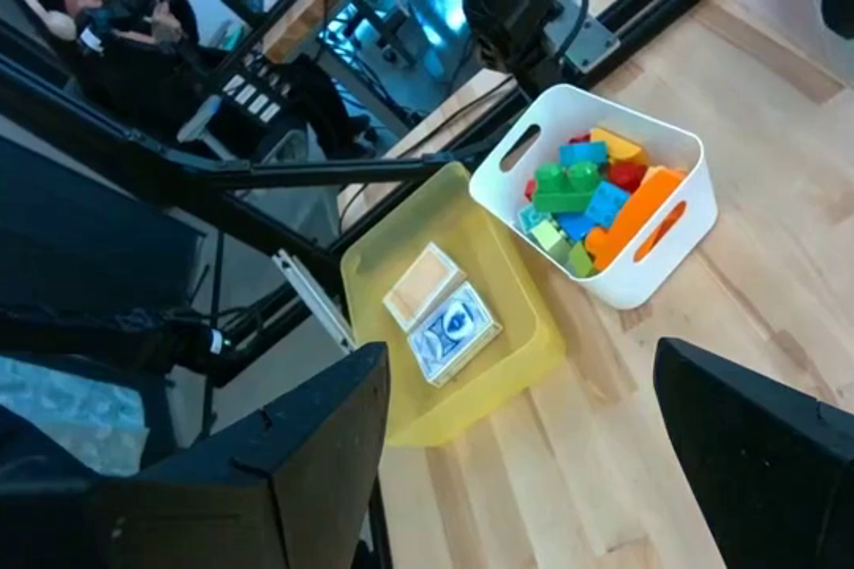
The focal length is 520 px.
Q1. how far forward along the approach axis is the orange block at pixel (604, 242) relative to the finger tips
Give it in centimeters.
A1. It's 30.8 cm.

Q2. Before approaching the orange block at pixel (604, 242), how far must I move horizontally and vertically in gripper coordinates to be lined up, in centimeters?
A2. Go 8.6 cm right and 6.3 cm down.

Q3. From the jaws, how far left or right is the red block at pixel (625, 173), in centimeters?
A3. From here, 11.1 cm right.

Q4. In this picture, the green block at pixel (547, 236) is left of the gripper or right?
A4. From what I can see, right.

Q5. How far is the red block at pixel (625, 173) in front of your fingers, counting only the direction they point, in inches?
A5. 14.1 in or so.

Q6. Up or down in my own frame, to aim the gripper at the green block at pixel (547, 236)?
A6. Move down.

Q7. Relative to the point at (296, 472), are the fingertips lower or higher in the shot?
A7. In the shot, the fingertips appear higher than the point at (296, 472).

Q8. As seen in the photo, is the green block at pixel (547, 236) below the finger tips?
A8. No.

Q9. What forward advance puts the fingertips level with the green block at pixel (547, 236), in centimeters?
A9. 36.3 cm more.

